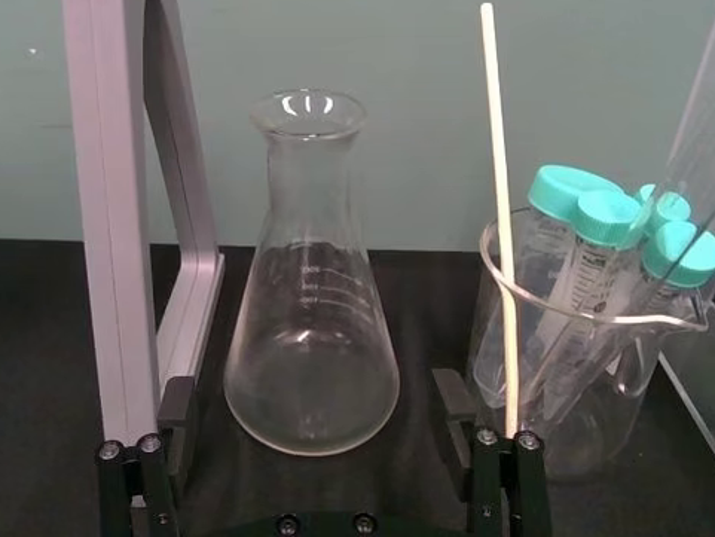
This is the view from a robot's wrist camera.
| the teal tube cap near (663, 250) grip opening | 0.9 in |
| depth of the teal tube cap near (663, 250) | 7.8 in |
